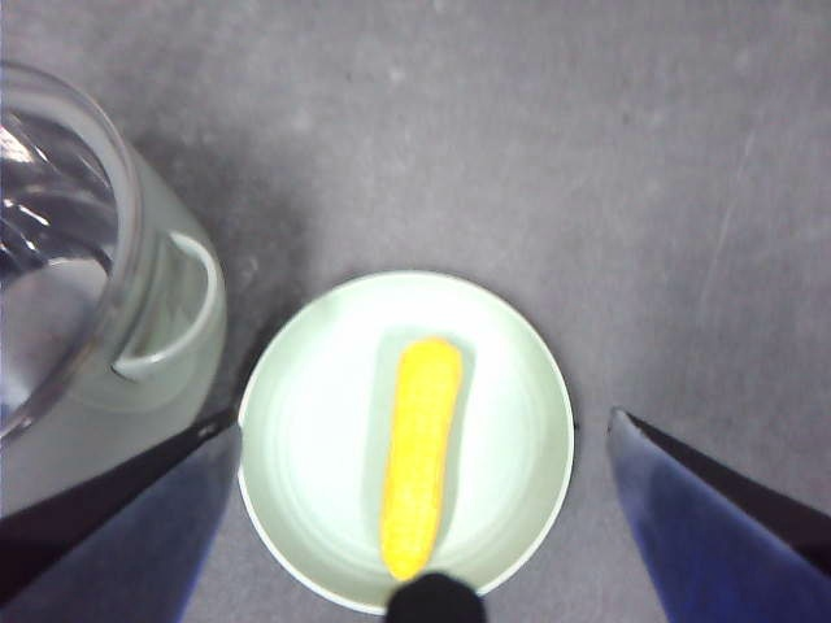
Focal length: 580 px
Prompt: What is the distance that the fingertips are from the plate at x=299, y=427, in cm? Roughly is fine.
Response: 26 centimetres

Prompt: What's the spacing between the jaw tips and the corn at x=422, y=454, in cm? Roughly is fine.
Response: 20 centimetres

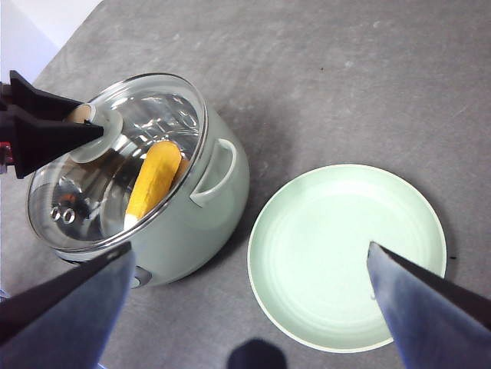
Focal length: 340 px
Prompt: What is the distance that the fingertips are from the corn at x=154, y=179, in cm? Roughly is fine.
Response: 32 centimetres

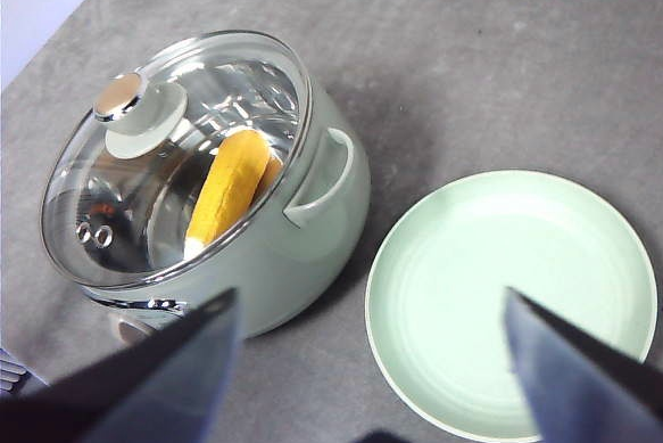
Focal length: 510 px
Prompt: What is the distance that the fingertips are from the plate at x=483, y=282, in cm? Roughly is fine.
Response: 28 centimetres

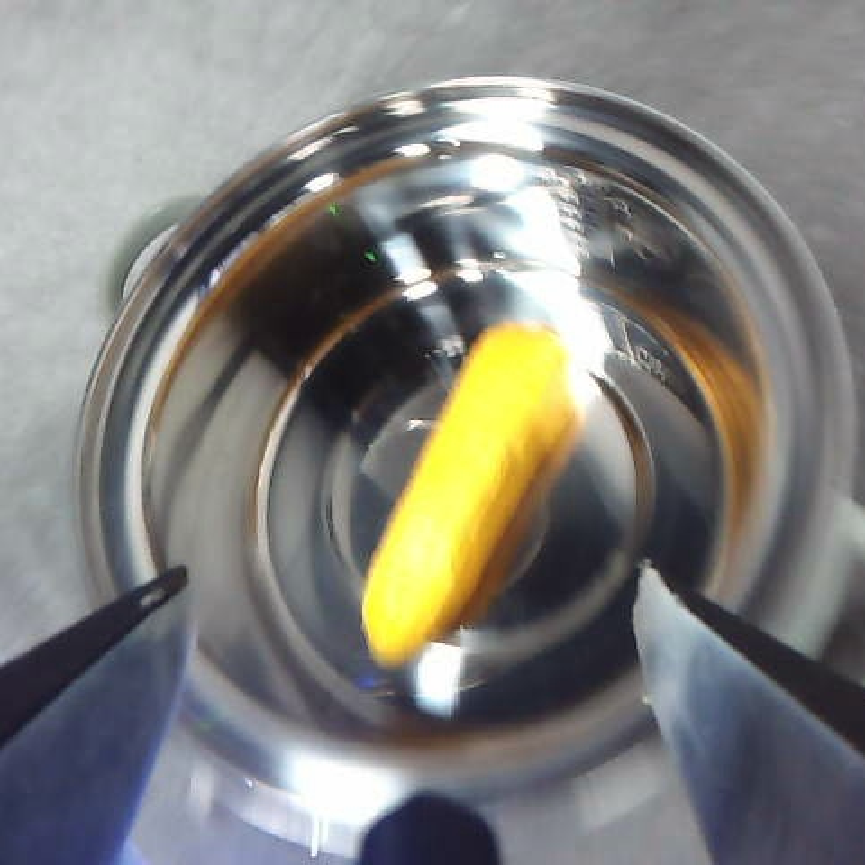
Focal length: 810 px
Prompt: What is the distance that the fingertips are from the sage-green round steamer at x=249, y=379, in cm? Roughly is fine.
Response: 21 centimetres

